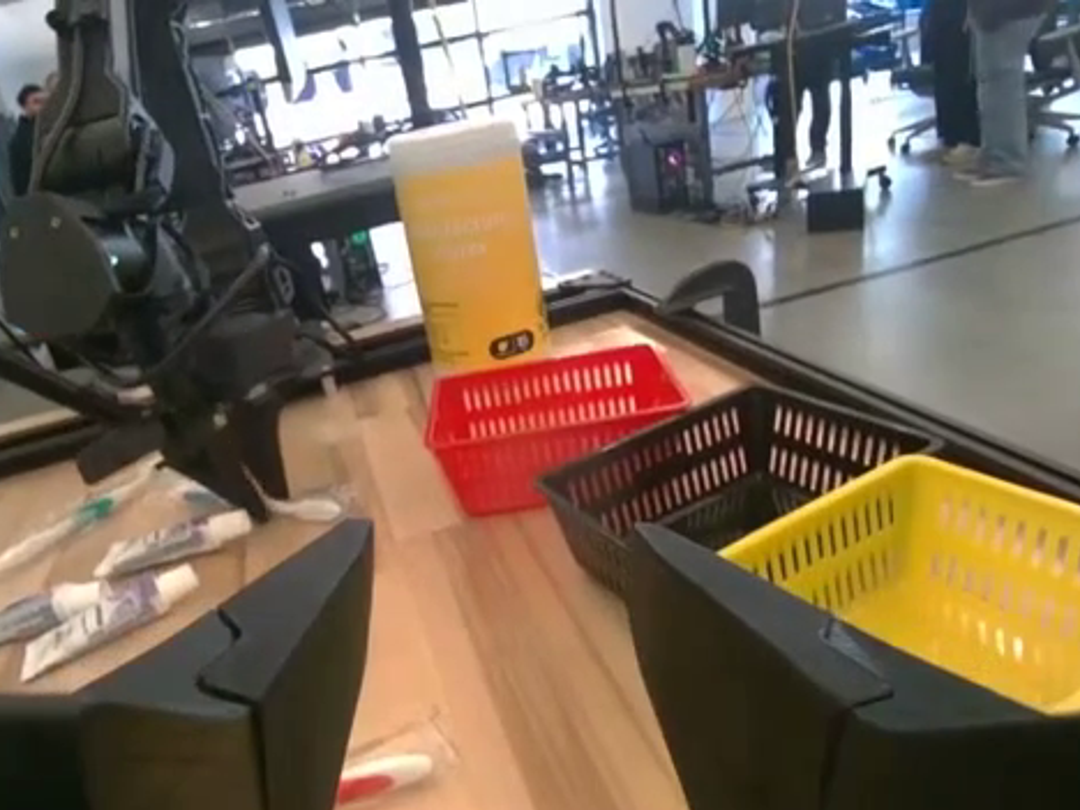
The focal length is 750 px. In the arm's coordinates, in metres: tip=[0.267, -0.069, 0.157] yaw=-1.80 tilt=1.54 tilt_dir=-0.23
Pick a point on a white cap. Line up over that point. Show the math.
White cap: at (176, 580)
Spot straight below the gripper: below the image
Error right in the image ≈ -0.199 m
Error up in the image ≈ 0.270 m
Image right, in the arm's axes = (cos(yaw), sin(yaw)) = (cos(-1.80), sin(-1.80)) = (-0.227, -0.974)
Image up, in the arm's axes = (-sin(yaw), cos(yaw)) = (0.974, -0.227)
Move = error right × image right + error up × image up = -0.199 × (-0.227, -0.974) + 0.270 × (0.974, -0.227) = (0.308, 0.133) m
Goal = tip + move = (0.267, -0.069) + (0.308, 0.133) = (0.575, 0.064) m
Length of the move = √(0.308² + 0.133²) = 0.335 m
Lined up before moving (within 0.02 m)? 0.335 ≥ 0.02, so no
